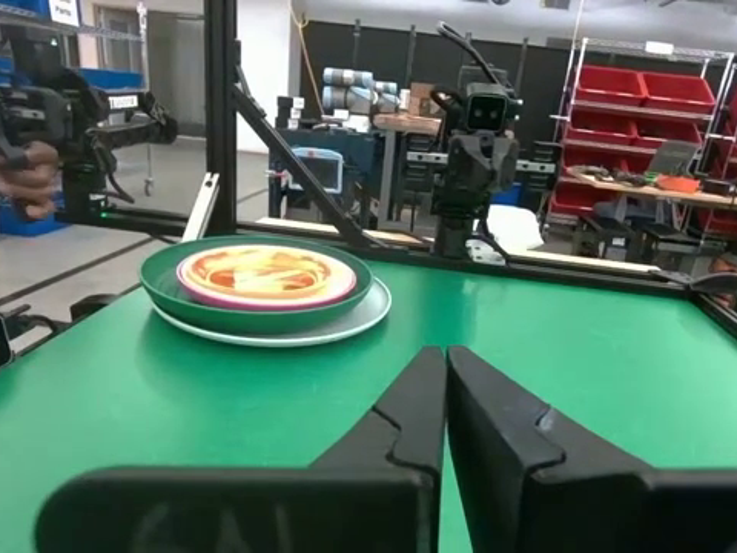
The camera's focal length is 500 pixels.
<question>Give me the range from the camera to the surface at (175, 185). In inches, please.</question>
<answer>174.2 inches</answer>
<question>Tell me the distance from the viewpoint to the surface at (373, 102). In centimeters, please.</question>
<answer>293.8 centimeters</answer>
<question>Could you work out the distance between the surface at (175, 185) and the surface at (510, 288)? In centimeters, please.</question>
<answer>424.8 centimeters</answer>
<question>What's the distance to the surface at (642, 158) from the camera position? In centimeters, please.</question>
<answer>404.8 centimeters</answer>
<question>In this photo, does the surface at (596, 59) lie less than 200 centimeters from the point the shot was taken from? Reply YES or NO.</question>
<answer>NO</answer>
